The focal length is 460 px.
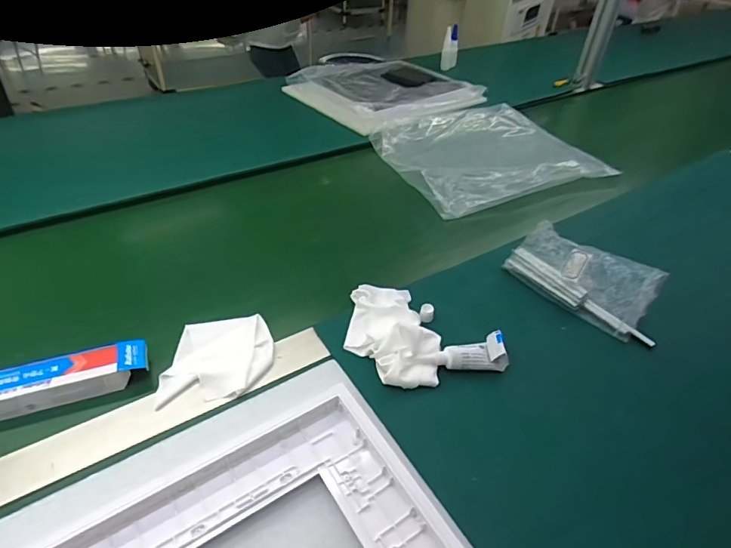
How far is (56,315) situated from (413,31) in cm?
166.7

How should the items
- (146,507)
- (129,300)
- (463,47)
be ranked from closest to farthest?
(146,507) < (129,300) < (463,47)

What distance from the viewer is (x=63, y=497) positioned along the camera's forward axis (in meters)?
0.383

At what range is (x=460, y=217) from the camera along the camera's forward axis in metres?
0.751

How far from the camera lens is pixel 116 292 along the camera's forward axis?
0.711 metres

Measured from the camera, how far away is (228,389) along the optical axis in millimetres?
472

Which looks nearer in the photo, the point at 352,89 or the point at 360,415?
the point at 360,415

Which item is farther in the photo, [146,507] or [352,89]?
[352,89]

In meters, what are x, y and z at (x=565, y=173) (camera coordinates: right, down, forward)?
(0.363, -0.183, 0.837)

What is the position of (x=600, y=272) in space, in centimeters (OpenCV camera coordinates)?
(29.3, -0.1, 57.2)

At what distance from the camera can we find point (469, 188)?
77.7 cm

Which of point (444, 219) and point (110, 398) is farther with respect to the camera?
point (444, 219)

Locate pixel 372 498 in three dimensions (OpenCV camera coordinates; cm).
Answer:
(0.6, 18.7, 38.2)

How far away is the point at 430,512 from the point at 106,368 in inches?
13.54

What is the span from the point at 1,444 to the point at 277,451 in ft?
0.962

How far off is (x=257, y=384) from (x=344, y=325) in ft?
0.390

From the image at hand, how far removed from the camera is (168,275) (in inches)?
29.63

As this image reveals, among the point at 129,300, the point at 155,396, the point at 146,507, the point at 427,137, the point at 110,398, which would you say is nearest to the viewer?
the point at 146,507

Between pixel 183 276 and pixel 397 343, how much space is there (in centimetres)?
42.8

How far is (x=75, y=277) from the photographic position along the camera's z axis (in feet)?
2.340

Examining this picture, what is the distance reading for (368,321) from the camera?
0.537 metres

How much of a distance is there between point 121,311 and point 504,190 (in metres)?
0.648

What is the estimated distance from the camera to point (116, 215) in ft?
2.713
